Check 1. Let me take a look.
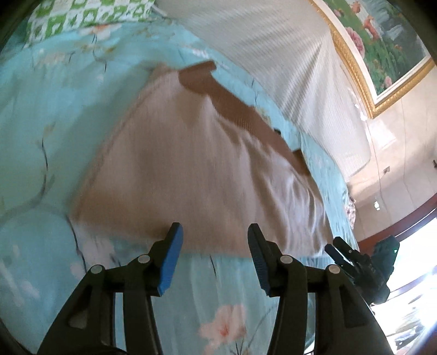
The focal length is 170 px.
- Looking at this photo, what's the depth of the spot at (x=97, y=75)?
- Estimated at 0.146 m.
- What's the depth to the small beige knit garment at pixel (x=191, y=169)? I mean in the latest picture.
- Its depth is about 0.169 m.
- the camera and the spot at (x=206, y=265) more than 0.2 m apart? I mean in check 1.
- No
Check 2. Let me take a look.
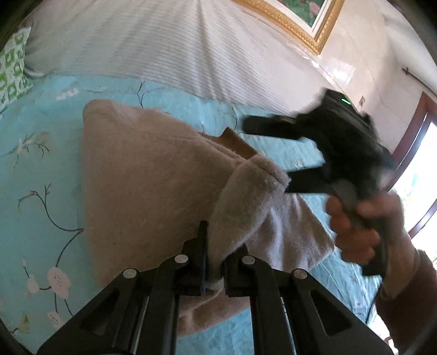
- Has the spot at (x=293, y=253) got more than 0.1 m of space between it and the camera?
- Yes
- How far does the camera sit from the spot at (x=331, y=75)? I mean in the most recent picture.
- The depth is 0.771 m.
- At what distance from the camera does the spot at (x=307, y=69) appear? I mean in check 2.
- Estimated at 0.564 m.
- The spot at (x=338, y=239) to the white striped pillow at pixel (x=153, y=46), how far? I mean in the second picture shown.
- About 0.544 m apart.
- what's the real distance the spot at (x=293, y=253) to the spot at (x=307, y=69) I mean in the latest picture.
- Estimated: 0.797 m.
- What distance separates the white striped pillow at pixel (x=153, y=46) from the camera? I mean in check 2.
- Estimated at 0.317 m.
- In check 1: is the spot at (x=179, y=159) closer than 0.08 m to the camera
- No
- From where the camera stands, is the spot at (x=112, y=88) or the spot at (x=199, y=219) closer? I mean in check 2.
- I'd say the spot at (x=199, y=219).
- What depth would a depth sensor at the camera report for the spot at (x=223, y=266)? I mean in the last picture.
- 0.087 m, roughly.
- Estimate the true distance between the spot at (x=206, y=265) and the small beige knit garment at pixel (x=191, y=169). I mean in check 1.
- Approximately 0.096 m.
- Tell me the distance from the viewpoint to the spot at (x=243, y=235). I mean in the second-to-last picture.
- Roughly 0.182 m.
